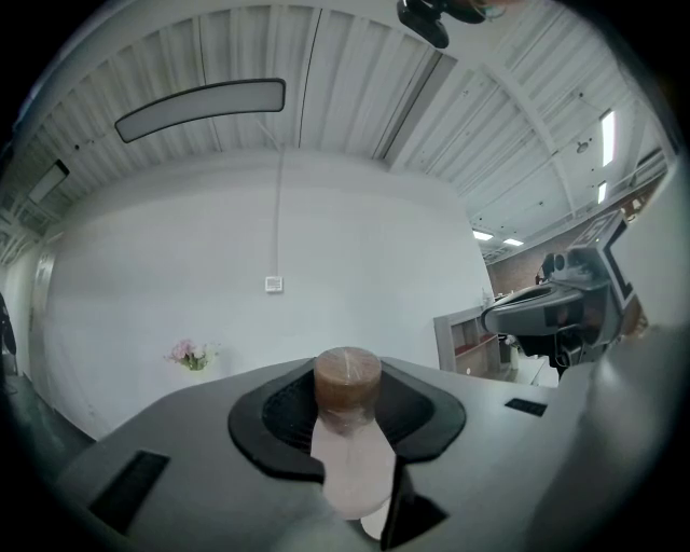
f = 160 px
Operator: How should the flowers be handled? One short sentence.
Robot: Hold them gently by the stems or container so the petals aren't crushed.
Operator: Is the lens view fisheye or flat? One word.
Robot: Fisheye
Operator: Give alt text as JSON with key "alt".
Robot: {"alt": "Fisheye view from a gripper camera showing a brown cylindrical object in front, pink flowers by a white wall, and a robotic arm at right."}
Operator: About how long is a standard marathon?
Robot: About 42.2 kilometres
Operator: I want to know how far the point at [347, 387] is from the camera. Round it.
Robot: Estimated at 0.07 meters.
